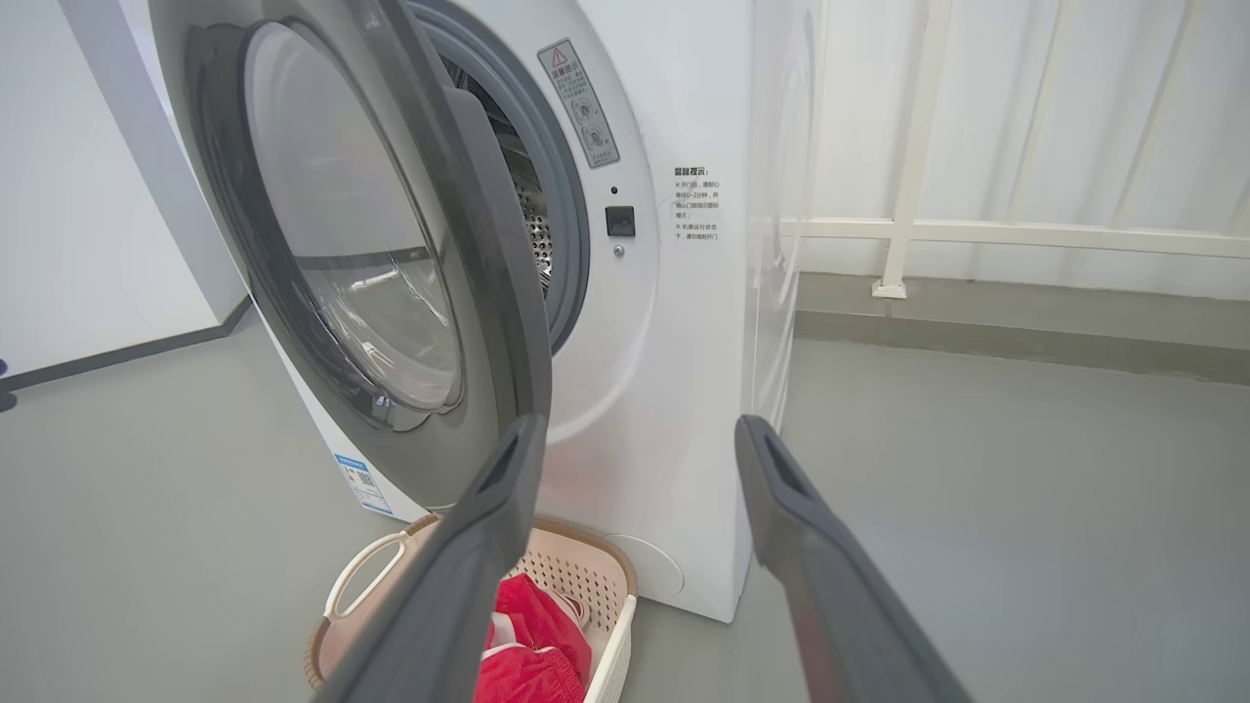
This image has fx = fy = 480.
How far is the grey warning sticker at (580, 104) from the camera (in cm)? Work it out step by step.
Real size ≈ 8.1 cm
Edges: (552, 44), (608, 164)
Size in pixels = √((608 − 552)² + (164 − 44)²) = 132 px
Distance from the camera = focal length × real size / size in pixels = 480 × 8.1 / 132 = 29.5 cm
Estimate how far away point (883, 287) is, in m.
1.02
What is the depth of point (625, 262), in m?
0.36
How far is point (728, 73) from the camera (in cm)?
25.8
